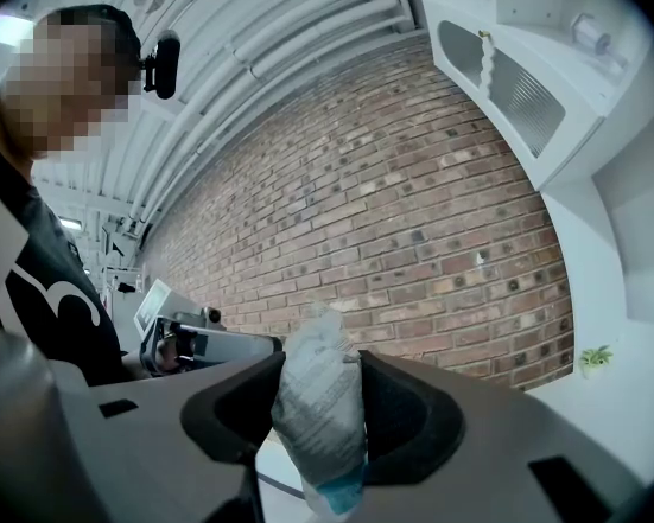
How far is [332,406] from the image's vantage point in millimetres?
71

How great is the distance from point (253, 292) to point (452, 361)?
0.895 metres

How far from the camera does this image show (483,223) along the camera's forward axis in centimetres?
47.3

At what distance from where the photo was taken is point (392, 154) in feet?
2.090

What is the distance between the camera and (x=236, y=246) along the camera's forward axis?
3.229 feet

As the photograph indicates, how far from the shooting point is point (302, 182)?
0.820m

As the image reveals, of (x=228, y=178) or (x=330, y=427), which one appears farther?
(x=228, y=178)

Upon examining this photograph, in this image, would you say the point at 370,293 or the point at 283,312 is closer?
the point at 370,293

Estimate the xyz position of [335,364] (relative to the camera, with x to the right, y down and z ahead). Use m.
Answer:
(0.004, 0.051, 0.082)

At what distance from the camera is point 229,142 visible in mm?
1270

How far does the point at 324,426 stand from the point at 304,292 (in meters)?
0.677

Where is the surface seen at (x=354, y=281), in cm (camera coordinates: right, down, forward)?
(9.9, 7.3, 64.6)

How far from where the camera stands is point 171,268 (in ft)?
4.929

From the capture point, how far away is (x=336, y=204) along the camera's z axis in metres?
0.720

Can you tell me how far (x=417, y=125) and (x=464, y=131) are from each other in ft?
0.628

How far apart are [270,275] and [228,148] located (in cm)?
124.2

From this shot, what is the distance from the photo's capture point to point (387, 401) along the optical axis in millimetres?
64

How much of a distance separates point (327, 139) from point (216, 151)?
125.0 cm

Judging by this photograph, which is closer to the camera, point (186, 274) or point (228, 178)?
point (228, 178)

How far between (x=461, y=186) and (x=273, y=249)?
2.669 ft

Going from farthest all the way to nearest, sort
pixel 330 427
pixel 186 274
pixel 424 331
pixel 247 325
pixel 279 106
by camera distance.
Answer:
1. pixel 186 274
2. pixel 279 106
3. pixel 247 325
4. pixel 424 331
5. pixel 330 427

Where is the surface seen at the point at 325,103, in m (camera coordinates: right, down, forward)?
(0.001, -0.899, 0.836)

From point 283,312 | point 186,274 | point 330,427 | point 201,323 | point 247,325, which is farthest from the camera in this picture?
point 186,274
